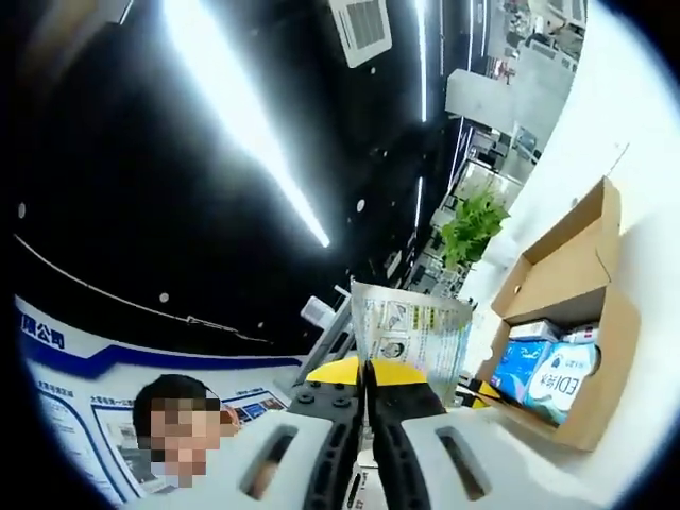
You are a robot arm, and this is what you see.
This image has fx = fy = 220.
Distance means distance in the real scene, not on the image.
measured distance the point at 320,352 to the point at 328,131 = 8 ft
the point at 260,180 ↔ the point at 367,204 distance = 7 ft
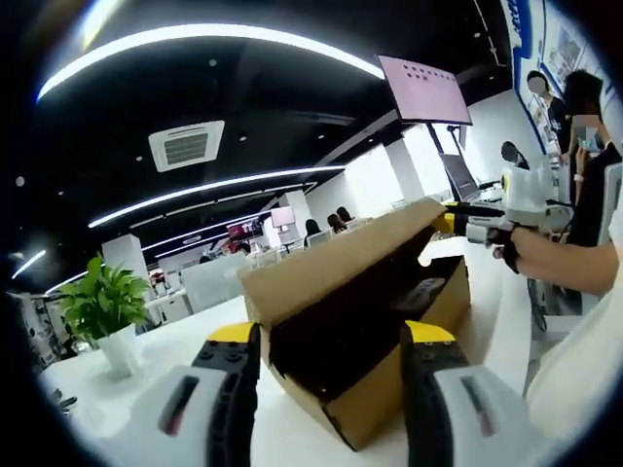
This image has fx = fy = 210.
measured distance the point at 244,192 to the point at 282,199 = 4 ft
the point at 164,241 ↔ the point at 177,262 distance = 2 ft
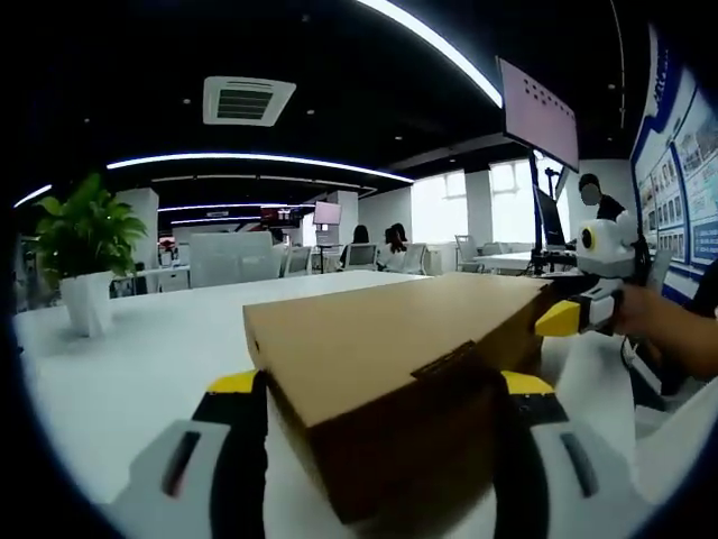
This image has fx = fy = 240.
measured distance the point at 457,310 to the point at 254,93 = 9 ft
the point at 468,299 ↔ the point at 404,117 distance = 12 ft
